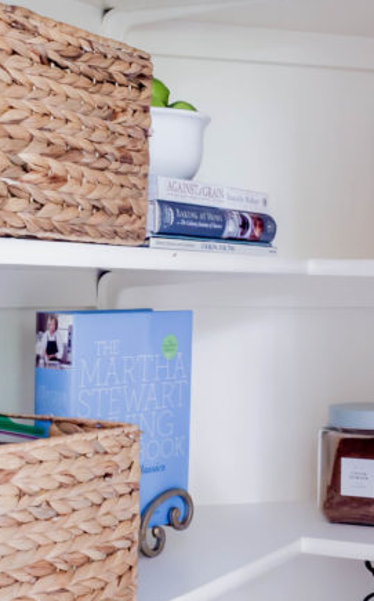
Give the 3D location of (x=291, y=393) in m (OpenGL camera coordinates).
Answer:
(0.16, -0.14, -1.84)

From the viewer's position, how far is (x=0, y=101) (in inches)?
37.2

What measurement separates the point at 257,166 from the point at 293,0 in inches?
13.0

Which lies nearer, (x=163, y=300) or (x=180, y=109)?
(x=180, y=109)

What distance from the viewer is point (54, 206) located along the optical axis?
1.03m

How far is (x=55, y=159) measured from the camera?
3.36 ft

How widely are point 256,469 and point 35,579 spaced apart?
879 mm

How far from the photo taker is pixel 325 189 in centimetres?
184

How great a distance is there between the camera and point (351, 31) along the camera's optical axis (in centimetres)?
177

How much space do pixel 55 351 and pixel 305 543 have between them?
19.3 inches

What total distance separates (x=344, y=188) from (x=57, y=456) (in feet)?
3.22

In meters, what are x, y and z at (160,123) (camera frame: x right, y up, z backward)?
(-0.03, 0.20, -1.34)

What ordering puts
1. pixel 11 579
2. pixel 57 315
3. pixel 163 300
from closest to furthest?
1. pixel 11 579
2. pixel 57 315
3. pixel 163 300

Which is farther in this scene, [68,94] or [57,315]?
[57,315]

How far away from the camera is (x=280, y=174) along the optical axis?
1833 millimetres

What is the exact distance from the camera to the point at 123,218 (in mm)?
1145

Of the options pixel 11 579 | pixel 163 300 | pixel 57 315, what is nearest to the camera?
pixel 11 579

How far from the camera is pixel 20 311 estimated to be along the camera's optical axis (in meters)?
1.47

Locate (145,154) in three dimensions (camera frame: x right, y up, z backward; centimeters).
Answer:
(-4, 15, -118)

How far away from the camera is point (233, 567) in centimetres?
137

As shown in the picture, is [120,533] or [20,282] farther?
[20,282]

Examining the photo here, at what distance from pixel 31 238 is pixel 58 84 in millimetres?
138

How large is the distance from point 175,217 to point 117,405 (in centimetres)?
23
